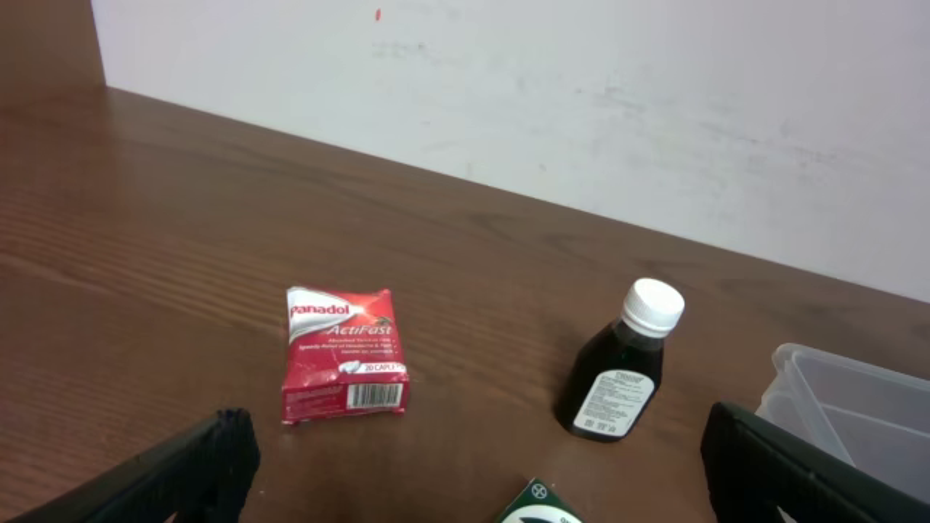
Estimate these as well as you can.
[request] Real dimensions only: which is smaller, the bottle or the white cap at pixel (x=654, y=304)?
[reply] white cap
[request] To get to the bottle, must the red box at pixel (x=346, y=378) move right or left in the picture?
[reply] right
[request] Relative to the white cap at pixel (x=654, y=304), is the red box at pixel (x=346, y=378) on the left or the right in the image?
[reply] left
